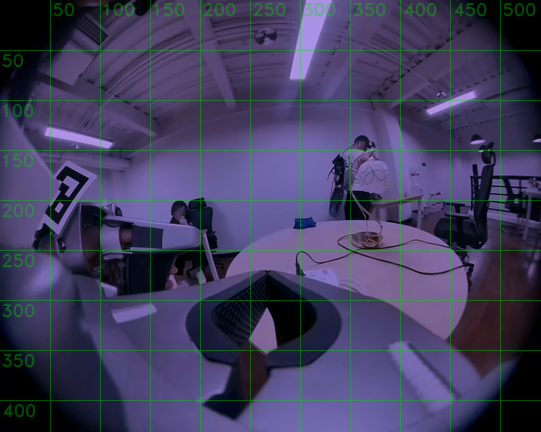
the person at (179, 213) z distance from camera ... 1.2 meters
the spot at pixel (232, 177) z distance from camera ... 1.9 meters
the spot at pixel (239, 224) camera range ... 2.0 meters
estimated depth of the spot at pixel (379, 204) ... 1.2 meters
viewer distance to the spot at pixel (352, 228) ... 0.7 meters
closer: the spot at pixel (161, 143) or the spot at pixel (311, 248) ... The spot at pixel (311, 248)
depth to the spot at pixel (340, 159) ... 1.4 meters
